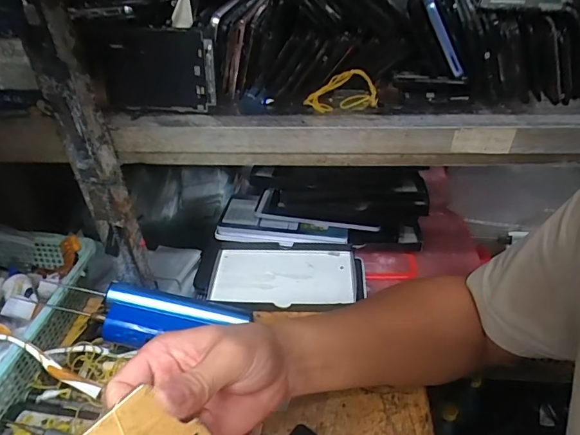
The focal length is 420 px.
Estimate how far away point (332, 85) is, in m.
0.38
